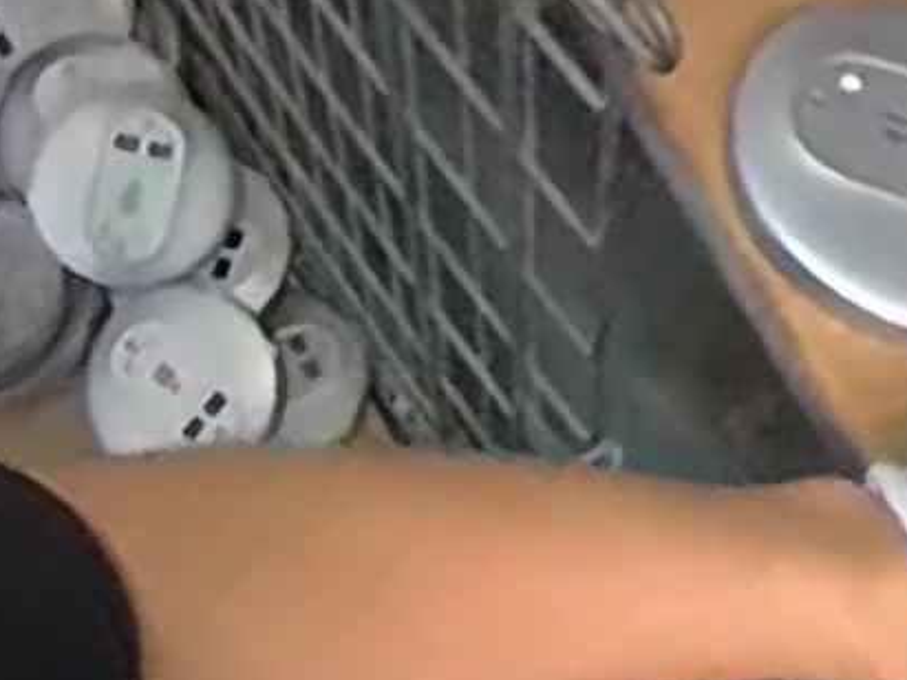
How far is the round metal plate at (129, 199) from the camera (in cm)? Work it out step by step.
Edge pixels: (22, 188), (236, 188)
Physical size ≈ 14.3 cm
Size in pixels = 236 - 22 = 214 px
Focal length ≈ 1750 px
Distance from the camera = focal length × physical size / size in pixels = 1750 × 14.3 / 214 = 116.9 cm
